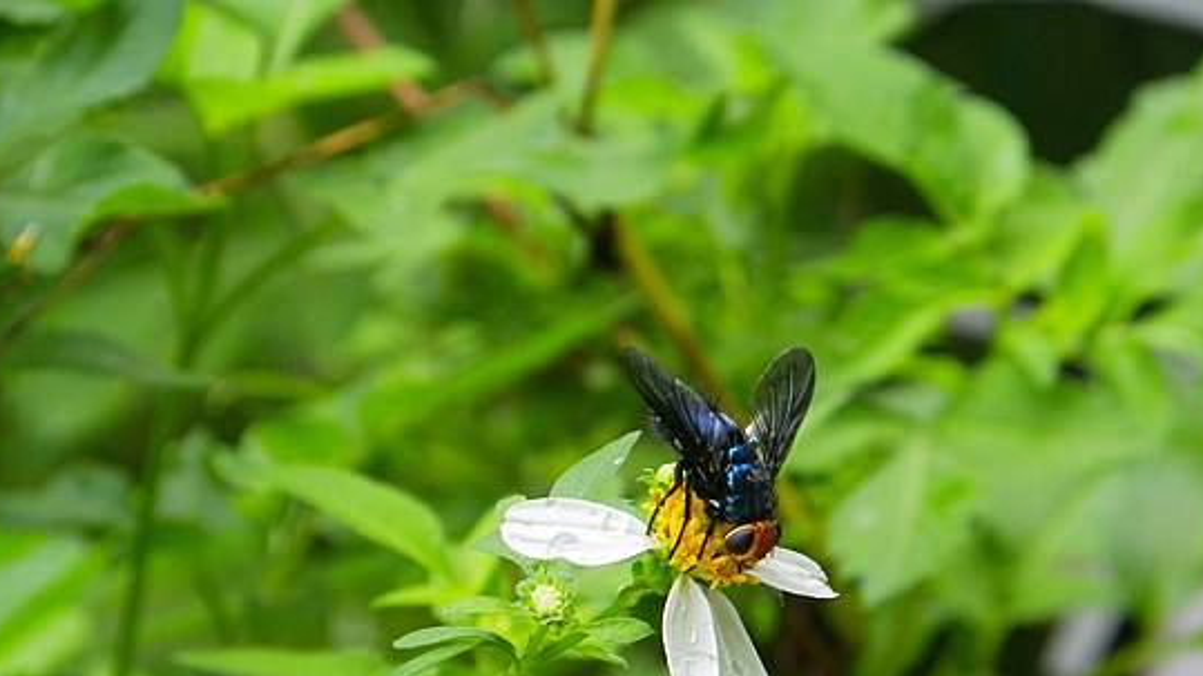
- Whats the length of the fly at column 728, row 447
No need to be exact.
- about 13 millimetres
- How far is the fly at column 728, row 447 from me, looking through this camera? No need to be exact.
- about 157 millimetres
